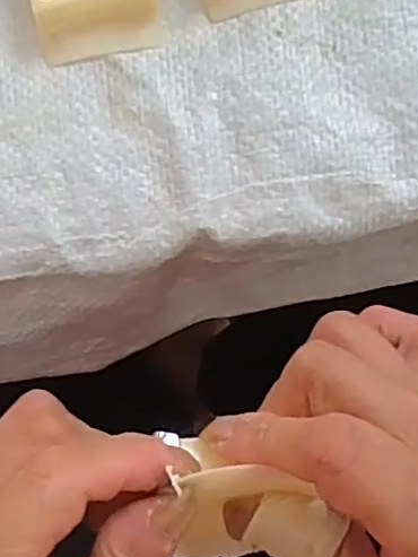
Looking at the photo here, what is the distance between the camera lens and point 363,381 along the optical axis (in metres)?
0.18

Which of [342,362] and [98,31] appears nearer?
[342,362]

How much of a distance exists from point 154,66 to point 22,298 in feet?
0.33

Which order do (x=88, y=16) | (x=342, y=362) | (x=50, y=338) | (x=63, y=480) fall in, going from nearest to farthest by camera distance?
(x=63, y=480), (x=342, y=362), (x=88, y=16), (x=50, y=338)

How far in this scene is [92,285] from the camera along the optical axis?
9.93 inches

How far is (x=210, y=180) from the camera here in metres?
0.25

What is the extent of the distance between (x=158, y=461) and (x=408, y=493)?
5.9 cm

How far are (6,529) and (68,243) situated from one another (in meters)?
0.12

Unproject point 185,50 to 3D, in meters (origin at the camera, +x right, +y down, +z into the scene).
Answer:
(-0.009, -0.085, 0.257)

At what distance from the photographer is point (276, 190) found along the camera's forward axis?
0.25 meters

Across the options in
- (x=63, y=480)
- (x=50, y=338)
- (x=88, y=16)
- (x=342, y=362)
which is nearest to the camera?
(x=63, y=480)

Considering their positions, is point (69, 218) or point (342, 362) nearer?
point (342, 362)

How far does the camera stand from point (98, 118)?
251mm

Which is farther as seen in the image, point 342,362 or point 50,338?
point 50,338

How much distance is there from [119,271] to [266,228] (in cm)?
5.6

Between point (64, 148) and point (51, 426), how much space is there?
0.388ft

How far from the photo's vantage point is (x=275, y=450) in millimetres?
166

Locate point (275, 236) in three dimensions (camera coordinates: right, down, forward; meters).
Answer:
(0.024, -0.015, 0.252)

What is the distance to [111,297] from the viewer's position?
0.26 metres

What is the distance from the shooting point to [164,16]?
0.26m

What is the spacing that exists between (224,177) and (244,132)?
0.02 m

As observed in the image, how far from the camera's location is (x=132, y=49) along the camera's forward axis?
257 mm

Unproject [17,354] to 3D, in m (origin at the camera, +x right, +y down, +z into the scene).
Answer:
(-0.084, 0.033, 0.285)
